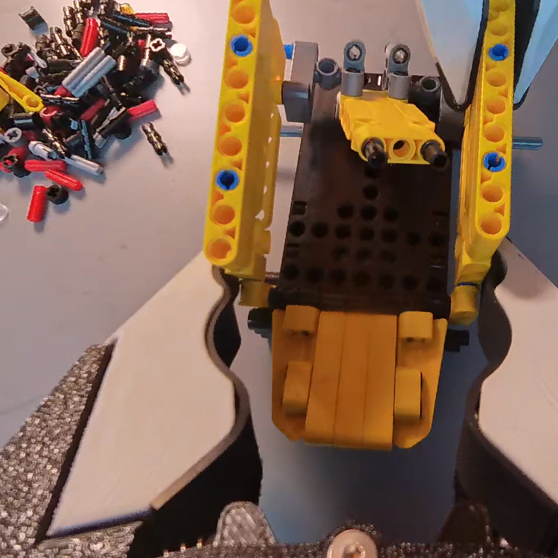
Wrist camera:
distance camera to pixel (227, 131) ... 11 cm
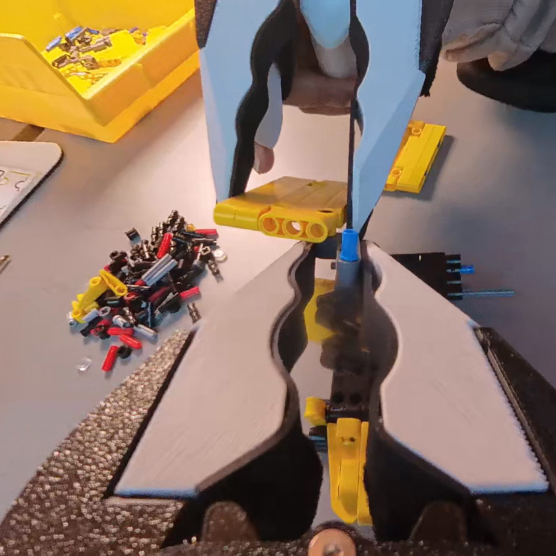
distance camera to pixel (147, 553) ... 6 cm
